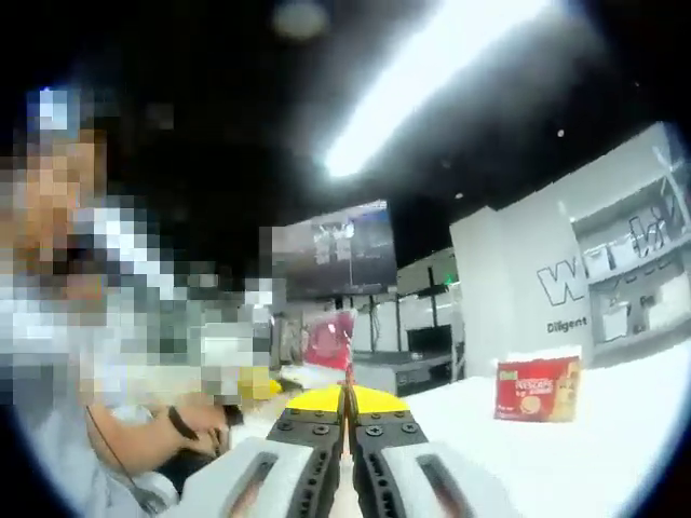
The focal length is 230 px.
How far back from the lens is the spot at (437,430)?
~0.47 meters
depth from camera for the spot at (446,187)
~2.29 meters
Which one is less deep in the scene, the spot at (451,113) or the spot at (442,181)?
The spot at (451,113)
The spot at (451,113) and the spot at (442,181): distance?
~0.88 meters
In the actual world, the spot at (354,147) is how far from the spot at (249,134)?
~0.95 meters
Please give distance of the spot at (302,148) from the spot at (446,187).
~1.61 meters
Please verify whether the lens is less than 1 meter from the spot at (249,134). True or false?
False
